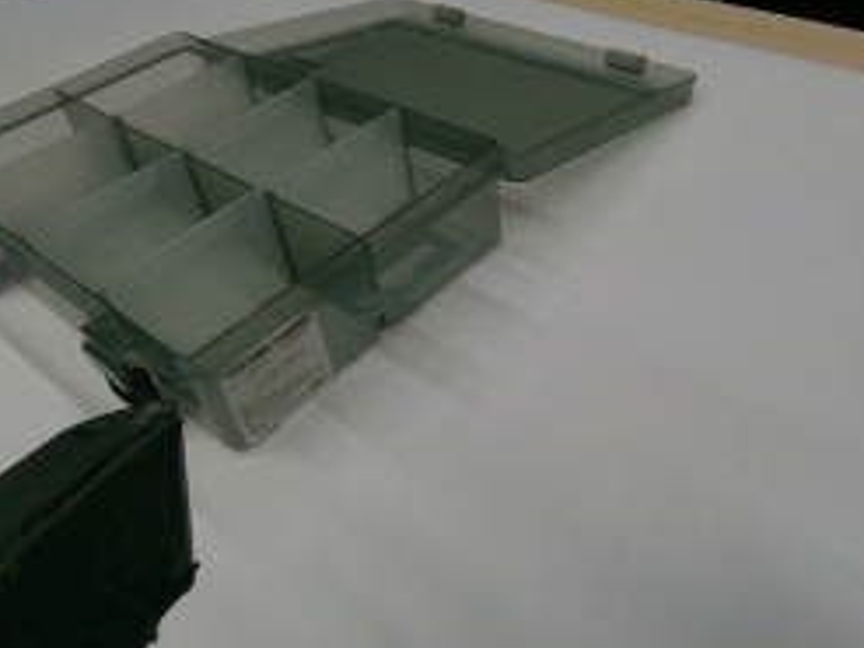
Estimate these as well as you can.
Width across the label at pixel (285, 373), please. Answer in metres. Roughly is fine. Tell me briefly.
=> Around 0.03 m, I'd say.
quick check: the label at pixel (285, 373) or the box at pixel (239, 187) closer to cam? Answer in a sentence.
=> The label is closer.
